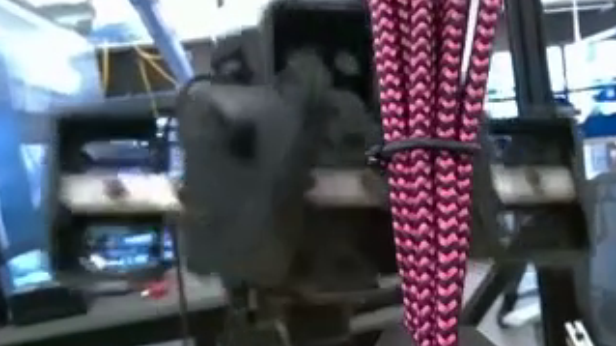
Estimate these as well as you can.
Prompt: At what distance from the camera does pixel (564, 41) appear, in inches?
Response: 199.0in.

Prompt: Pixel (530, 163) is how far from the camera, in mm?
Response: 229mm.

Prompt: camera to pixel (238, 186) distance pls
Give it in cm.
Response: 18.9cm.

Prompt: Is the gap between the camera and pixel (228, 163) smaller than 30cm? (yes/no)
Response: Yes.

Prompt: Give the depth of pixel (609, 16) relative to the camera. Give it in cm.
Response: 496.5cm.

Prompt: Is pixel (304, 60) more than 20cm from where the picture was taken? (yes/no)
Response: Yes.

